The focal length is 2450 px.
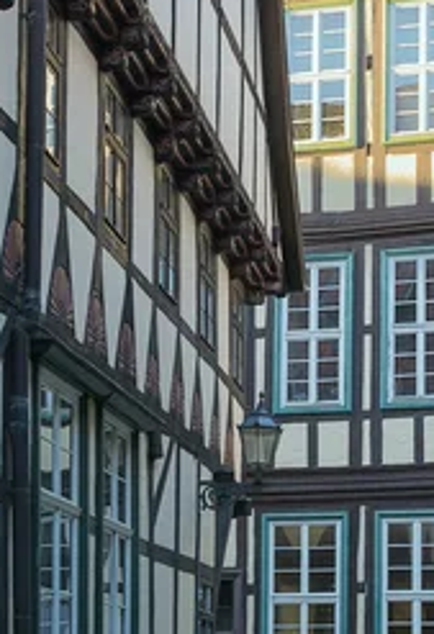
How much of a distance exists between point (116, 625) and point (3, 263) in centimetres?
489

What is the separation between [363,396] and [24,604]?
17.8 meters

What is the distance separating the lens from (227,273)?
24.4 meters

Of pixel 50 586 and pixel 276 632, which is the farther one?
pixel 276 632

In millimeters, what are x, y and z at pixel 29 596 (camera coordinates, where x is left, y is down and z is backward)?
(1070, 1596, -14073)

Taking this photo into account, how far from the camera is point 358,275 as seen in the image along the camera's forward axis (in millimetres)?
31789

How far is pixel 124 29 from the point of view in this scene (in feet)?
56.1

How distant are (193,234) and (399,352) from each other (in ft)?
33.0

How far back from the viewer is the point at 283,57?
2543 cm

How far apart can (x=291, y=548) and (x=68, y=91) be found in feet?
53.8

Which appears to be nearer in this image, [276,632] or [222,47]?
[222,47]

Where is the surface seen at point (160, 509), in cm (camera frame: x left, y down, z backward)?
(46, 156, -1994)

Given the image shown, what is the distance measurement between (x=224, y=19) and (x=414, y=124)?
9767 millimetres

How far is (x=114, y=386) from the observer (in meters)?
16.9

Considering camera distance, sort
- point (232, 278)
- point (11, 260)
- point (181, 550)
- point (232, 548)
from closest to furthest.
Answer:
point (11, 260) < point (181, 550) < point (232, 278) < point (232, 548)

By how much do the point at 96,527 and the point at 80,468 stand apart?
640 mm

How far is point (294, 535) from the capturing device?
31609 mm

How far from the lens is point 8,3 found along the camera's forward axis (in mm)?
12556

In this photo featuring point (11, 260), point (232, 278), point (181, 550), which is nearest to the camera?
point (11, 260)

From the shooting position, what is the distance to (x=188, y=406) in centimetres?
2149

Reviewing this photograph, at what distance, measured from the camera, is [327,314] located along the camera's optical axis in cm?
3203

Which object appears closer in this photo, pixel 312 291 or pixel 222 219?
pixel 222 219

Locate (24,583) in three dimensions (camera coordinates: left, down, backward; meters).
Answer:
(1.09, 1.52, -14.01)
